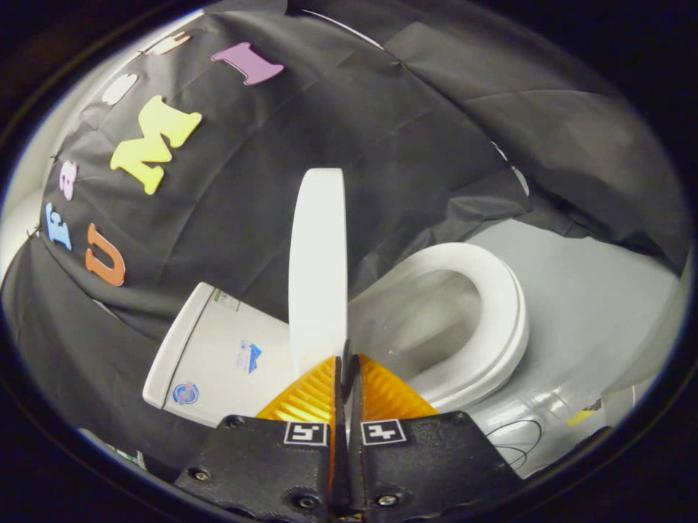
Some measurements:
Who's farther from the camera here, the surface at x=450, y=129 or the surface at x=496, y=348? surface at x=450, y=129
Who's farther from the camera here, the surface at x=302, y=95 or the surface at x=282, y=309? surface at x=282, y=309
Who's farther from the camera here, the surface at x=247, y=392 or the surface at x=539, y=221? surface at x=539, y=221
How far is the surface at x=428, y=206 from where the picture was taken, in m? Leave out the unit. 1.011
